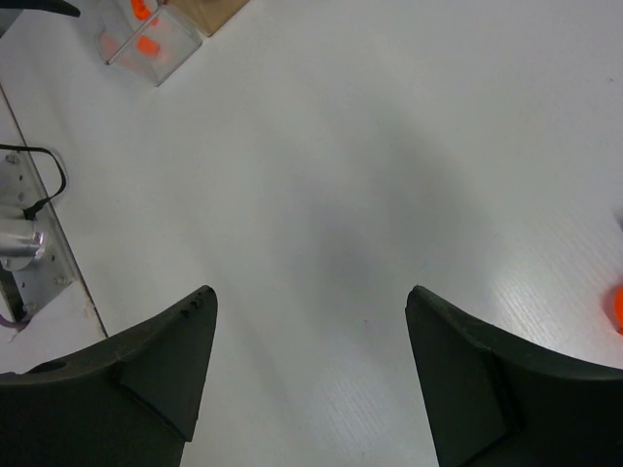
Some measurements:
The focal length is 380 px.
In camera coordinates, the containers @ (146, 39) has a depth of 0.36m.
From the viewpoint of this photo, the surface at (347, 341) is 0.33m away.
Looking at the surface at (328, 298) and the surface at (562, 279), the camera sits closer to the surface at (562, 279).
